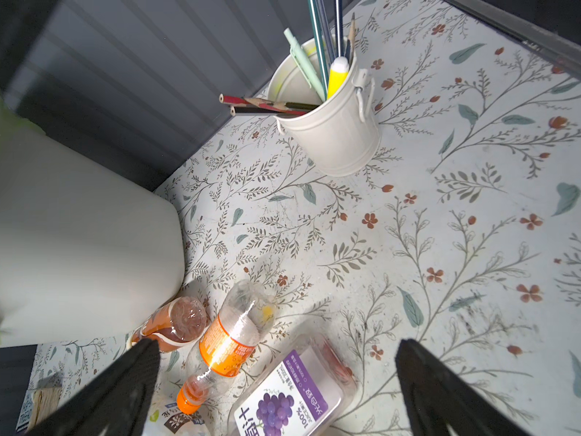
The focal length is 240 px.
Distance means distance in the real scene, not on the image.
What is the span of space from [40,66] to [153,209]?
0.848 feet

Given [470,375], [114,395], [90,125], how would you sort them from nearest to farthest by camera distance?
[114,395], [470,375], [90,125]

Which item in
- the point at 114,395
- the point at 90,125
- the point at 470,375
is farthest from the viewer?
the point at 90,125

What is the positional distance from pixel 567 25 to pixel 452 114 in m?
0.145

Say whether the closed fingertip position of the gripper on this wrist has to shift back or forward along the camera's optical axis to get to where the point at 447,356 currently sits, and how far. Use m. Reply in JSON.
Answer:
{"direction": "forward", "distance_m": 0.118}

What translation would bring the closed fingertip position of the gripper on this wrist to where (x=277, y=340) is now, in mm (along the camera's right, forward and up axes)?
(-10, 200, -89)

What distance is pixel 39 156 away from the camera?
0.271 m

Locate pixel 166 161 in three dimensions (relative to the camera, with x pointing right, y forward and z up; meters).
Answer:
(-0.289, 0.549, 0.123)

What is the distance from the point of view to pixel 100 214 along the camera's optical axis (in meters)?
0.309

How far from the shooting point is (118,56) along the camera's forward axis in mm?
375

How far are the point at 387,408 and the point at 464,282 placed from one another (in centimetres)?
12.4

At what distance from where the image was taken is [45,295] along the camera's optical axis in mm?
253

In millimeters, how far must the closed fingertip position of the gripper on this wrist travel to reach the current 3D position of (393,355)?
183

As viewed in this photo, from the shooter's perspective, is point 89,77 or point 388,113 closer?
point 388,113

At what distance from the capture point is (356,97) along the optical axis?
0.754 feet

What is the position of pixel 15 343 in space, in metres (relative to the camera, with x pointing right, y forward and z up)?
(-0.340, 0.287, -0.146)

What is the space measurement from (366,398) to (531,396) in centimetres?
11.8

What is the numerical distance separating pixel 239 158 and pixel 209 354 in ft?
0.964

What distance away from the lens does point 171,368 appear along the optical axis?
36.6 centimetres

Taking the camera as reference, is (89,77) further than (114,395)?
Yes

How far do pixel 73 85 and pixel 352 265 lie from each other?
0.508 metres

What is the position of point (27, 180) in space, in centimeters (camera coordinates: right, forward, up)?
(-28.3, 24.7, 3.8)

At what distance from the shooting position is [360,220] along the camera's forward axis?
28.7cm

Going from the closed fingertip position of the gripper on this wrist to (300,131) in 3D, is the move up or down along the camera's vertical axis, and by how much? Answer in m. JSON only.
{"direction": "up", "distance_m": 0.130}

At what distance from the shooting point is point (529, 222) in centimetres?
21.2

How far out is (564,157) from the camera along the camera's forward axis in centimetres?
21.4

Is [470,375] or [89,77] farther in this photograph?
[89,77]
